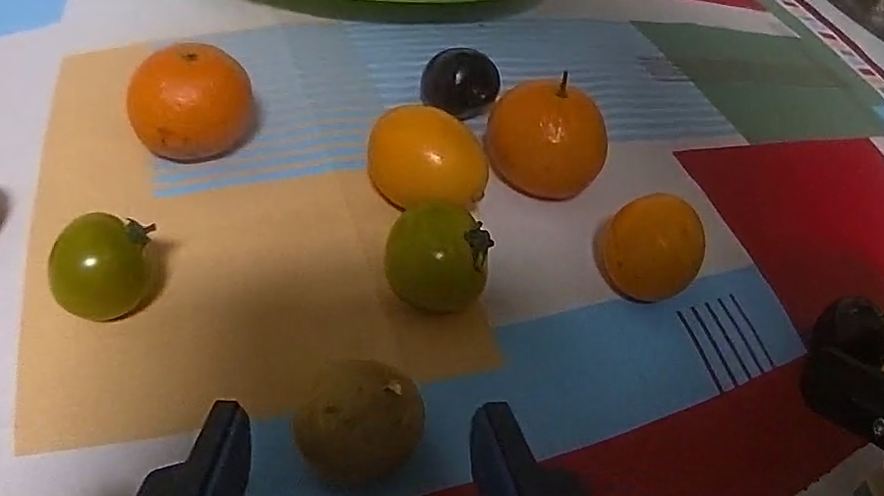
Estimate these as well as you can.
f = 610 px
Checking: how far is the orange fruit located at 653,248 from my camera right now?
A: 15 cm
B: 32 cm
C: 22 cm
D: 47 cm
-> A
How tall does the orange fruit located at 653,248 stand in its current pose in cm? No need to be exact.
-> 3 cm
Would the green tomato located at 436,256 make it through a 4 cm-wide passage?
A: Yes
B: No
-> A
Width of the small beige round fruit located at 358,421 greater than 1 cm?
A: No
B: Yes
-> B
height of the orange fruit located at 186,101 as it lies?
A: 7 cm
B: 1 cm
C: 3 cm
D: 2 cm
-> C
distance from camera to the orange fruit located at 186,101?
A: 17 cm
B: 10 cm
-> A
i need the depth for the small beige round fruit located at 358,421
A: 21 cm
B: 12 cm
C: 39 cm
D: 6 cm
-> B
